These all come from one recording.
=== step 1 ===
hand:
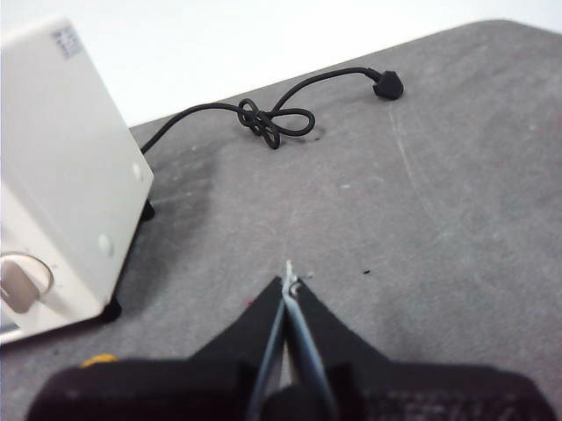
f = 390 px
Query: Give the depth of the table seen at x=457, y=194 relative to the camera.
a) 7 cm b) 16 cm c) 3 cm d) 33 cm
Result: d) 33 cm
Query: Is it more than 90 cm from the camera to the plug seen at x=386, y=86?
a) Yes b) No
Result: b) No
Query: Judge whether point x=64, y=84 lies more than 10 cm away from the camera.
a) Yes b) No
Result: a) Yes
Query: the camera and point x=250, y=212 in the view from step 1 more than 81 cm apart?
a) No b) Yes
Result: a) No
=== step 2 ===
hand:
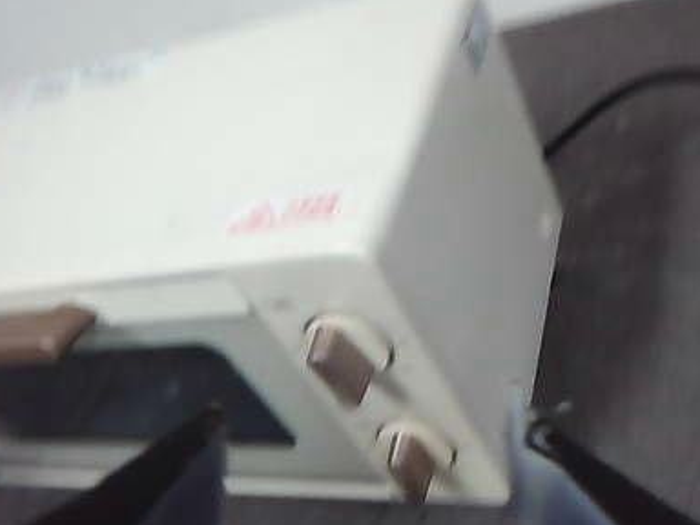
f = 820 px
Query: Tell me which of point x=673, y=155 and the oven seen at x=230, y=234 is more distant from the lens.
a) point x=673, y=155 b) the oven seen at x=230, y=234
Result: a) point x=673, y=155
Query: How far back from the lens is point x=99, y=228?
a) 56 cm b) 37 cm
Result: b) 37 cm
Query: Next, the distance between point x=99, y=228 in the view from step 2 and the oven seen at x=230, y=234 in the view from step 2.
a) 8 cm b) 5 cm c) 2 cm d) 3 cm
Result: a) 8 cm
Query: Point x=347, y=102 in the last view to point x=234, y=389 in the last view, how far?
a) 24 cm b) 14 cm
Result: b) 14 cm
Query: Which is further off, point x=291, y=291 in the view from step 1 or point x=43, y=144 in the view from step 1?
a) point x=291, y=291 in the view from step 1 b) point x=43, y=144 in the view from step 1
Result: b) point x=43, y=144 in the view from step 1
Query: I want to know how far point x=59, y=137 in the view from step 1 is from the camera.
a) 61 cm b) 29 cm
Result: b) 29 cm
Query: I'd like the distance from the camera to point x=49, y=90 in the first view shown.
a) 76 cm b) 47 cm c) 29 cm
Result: c) 29 cm
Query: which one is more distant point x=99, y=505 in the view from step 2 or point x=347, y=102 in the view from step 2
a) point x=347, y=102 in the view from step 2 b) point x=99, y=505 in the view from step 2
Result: a) point x=347, y=102 in the view from step 2
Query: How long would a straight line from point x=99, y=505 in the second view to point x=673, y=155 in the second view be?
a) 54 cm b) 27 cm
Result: a) 54 cm
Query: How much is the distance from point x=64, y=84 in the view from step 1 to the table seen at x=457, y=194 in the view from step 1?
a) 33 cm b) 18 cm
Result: a) 33 cm
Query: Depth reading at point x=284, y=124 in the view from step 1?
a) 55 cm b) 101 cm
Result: a) 55 cm
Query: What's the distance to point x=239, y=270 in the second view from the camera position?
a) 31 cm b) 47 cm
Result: a) 31 cm
